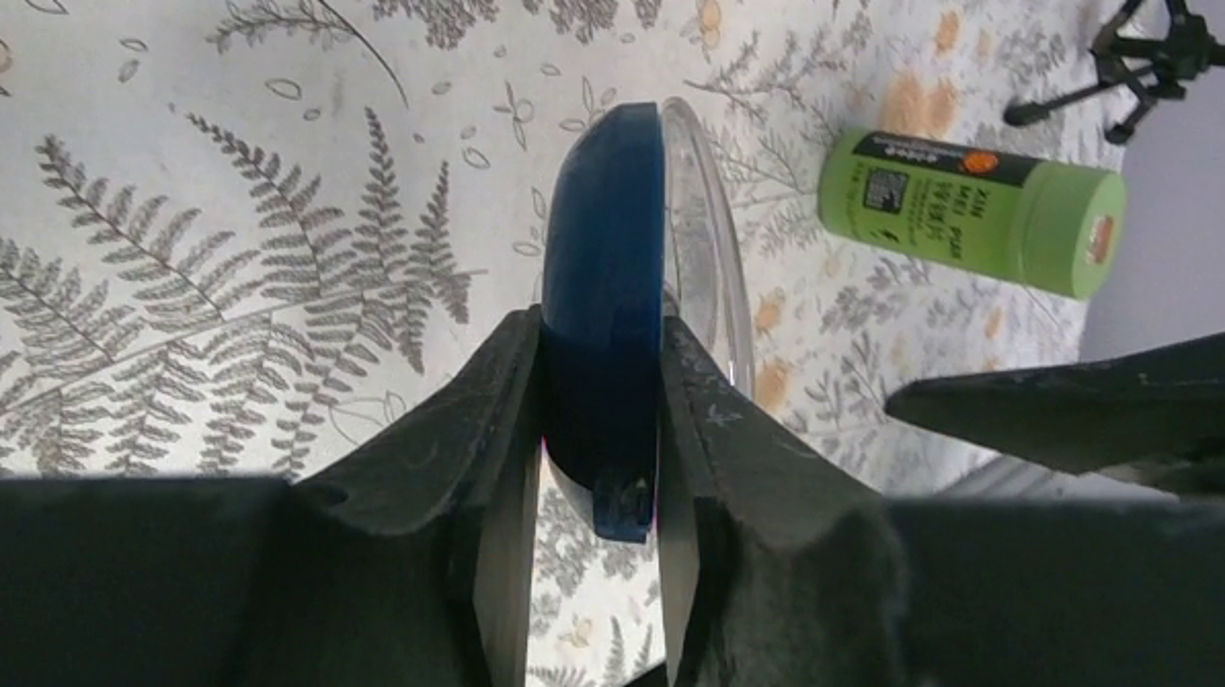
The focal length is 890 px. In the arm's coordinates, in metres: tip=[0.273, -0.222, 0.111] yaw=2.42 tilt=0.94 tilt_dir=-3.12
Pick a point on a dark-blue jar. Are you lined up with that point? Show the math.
Dark-blue jar: at (606, 255)
Spot straight below the gripper: (309, 210)
Gap right in the image ≈ -0.015 m, after correcting for the viewing angle (in raw pixels, the point is right of the landing spot)
Gap up in the image ≈ 0.022 m, after correcting for the viewing angle (in raw pixels, the point is below the landing spot)
Image right, in the arm's axes = (cos(yaw), sin(yaw)) = (cos(2.42), sin(2.42)) = (-0.751, 0.661)
Image up, in the arm's axes = (-sin(yaw), cos(yaw)) = (-0.661, -0.751)
Move = gap right × image right + gap up × image up = -0.015 × (-0.751, 0.661) + 0.022 × (-0.661, -0.751) = (-0.003, -0.026) m
Target = tip + move = (0.273, -0.222) + (-0.003, -0.026) = (0.270, -0.248) m
Length of the move = √((-0.003)² + (-0.026)²) = 0.026 m
Lined up (within 0.02 m)? 0.026 ≥ 0.02, so no
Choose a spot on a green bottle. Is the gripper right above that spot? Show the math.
Green bottle: at (971, 210)
Spot straight below the gripper: (309, 210)
Gap right in the image ≈ 0.231 m
Gap up in the image ≈ -0.034 m
Image right, in the arm's axes = (cos(yaw), sin(yaw)) = (cos(2.42), sin(2.42)) = (-0.751, 0.661)
Image up, in the arm's axes = (-sin(yaw), cos(yaw)) = (-0.661, -0.751)
Move = gap right × image right + gap up × image up = 0.231 × (-0.751, 0.661) + (-0.034) × (-0.661, -0.751) = (-0.151, 0.178) m
Target = tip + move = (0.273, -0.222) + (-0.151, 0.178) = (0.122, -0.044) m
Length of the move = √((-0.151)² + 0.178²) = 0.233 m
Lined up (within 0.02 m)? 0.233 ≥ 0.02, so no
